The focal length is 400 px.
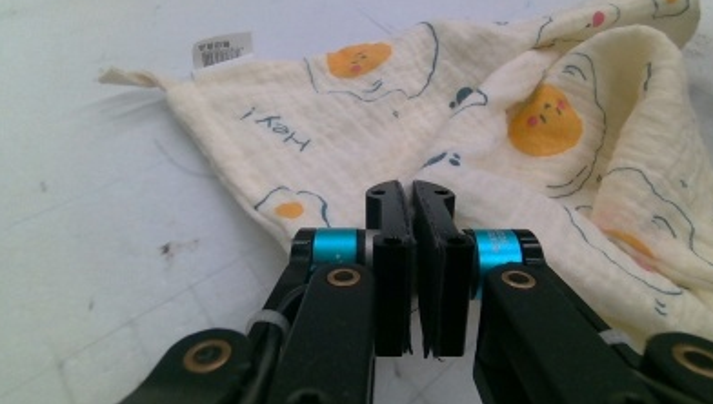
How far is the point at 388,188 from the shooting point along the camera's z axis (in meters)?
0.101

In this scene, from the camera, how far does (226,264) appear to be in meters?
0.139

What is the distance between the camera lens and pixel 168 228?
0.146 m

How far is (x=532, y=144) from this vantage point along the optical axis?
172 millimetres

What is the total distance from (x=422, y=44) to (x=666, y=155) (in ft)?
0.384

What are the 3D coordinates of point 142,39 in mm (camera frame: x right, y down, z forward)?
(-114, -87, 212)

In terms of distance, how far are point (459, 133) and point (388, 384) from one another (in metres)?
0.100

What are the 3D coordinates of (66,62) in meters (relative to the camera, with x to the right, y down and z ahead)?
(-0.142, -0.068, 0.195)

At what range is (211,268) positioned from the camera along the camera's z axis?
13.8 cm

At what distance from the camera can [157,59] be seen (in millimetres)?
203

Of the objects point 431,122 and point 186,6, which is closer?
point 431,122

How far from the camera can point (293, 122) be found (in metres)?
0.177

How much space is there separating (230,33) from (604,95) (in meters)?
0.194

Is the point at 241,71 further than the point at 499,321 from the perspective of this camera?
Yes

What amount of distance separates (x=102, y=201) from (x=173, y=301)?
52 millimetres

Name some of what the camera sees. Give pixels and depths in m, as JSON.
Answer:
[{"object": "cloth", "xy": [490, 133], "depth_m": 0.166}, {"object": "tiny label", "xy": [222, 50], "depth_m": 0.208}]

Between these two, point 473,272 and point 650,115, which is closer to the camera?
point 473,272

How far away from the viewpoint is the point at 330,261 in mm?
83
